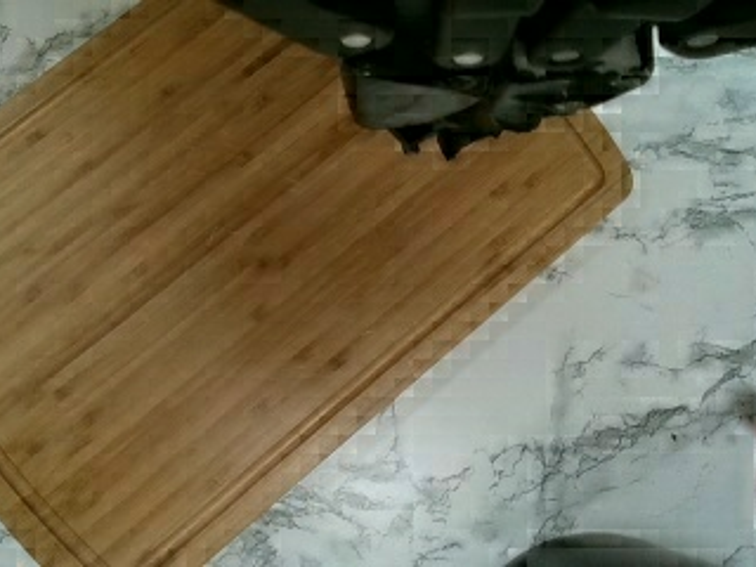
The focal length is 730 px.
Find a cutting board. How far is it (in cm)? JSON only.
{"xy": [204, 320], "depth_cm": 42.8}
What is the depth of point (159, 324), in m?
0.43
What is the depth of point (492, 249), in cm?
43.0
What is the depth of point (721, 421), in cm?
42.4
